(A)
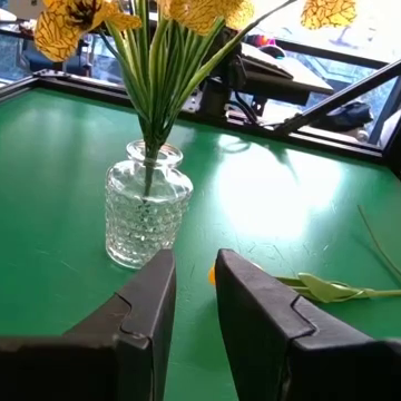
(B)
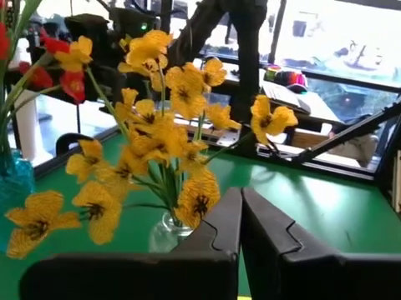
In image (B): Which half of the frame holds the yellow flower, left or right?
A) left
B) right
B)
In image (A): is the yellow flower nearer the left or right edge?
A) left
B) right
A)
